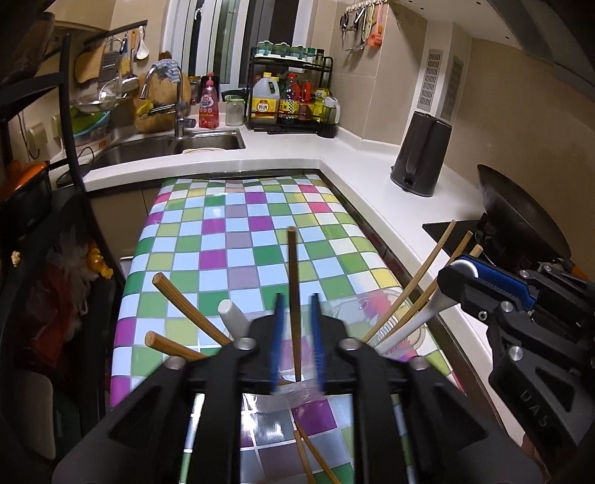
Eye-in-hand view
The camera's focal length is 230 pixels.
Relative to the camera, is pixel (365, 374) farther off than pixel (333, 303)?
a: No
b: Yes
a
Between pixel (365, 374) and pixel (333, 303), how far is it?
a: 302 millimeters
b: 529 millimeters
a
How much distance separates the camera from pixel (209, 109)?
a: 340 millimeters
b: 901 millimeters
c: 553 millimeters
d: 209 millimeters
b
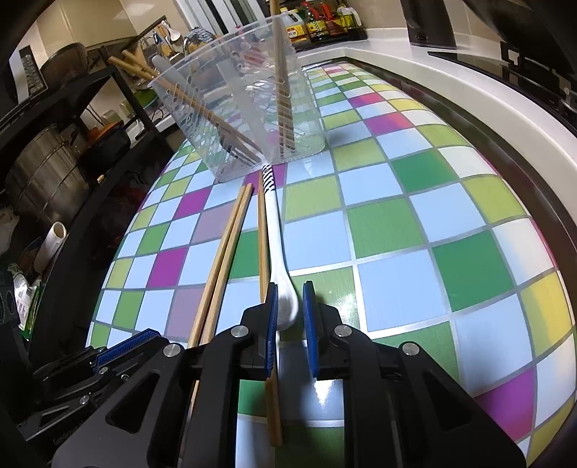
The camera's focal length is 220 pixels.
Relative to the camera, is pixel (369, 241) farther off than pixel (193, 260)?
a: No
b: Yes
a
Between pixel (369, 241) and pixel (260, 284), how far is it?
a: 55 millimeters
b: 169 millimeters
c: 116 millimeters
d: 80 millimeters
d
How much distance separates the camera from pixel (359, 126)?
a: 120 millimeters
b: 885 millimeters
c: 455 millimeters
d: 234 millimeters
d
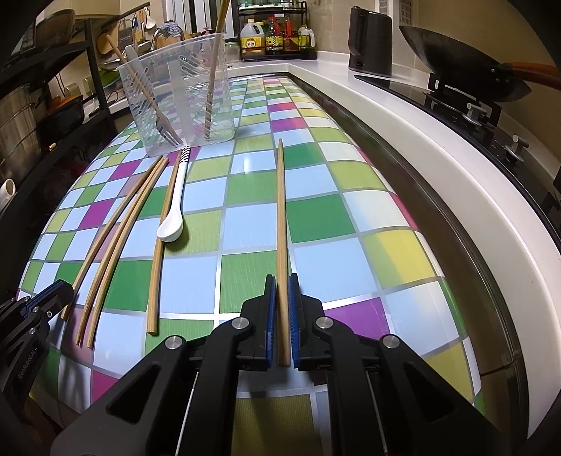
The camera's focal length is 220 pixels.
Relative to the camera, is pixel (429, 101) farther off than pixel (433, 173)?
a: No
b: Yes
b
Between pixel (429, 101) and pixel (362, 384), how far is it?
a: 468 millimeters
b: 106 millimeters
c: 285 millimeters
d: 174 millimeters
a
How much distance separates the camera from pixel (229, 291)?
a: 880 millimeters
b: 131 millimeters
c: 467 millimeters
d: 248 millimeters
b
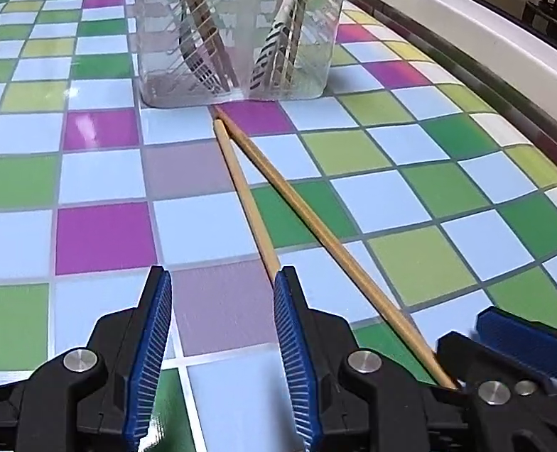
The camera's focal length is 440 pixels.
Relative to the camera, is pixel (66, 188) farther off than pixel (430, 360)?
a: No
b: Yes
b
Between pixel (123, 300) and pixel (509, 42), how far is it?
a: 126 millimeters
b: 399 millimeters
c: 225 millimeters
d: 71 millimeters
b
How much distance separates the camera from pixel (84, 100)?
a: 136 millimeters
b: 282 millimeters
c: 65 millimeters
b
